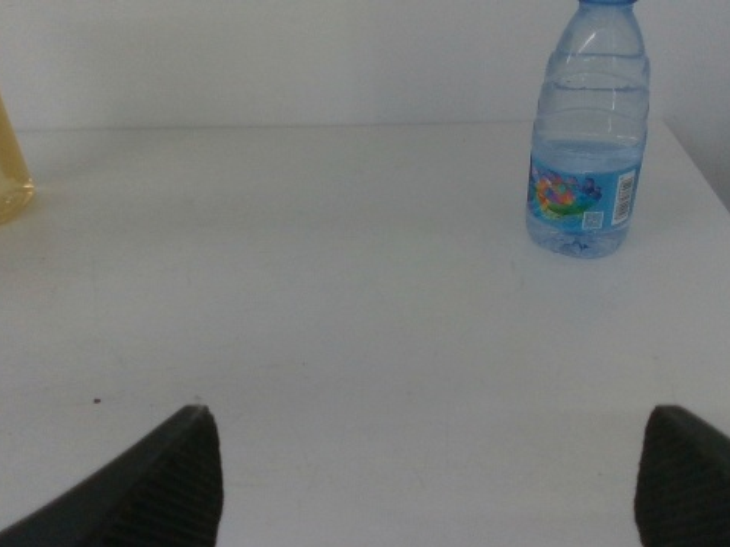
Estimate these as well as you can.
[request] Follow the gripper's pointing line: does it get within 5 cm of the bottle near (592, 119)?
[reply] no
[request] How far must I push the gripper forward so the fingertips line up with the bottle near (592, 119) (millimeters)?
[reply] 294
